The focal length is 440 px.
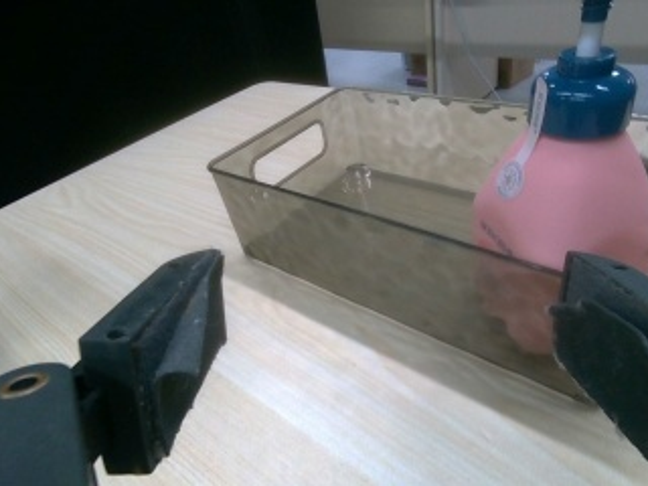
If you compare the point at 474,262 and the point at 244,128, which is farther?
the point at 244,128

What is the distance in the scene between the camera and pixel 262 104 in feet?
2.029

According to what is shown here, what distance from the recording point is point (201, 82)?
1.311 meters

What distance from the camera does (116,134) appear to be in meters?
1.143

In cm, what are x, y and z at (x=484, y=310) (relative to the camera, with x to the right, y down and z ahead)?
(7.6, 3.2, 20.2)

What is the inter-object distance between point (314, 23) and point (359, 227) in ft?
4.636

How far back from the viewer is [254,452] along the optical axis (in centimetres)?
21.5

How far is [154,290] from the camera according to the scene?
3.10 inches

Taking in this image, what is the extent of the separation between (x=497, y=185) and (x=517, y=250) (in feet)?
0.100

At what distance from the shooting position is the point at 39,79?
974 millimetres

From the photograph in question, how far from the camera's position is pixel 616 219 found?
16.7cm

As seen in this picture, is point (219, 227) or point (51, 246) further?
point (51, 246)

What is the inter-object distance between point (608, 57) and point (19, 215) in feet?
1.745

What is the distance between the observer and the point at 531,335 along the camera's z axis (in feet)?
0.633

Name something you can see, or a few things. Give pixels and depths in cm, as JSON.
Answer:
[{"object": "bin", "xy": [355, 252], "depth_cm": 24.5}]

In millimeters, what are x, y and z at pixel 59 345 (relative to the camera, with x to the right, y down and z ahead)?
(-177, 69, 305)

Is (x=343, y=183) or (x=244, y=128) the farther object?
(x=244, y=128)

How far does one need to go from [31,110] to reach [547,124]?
3.625ft
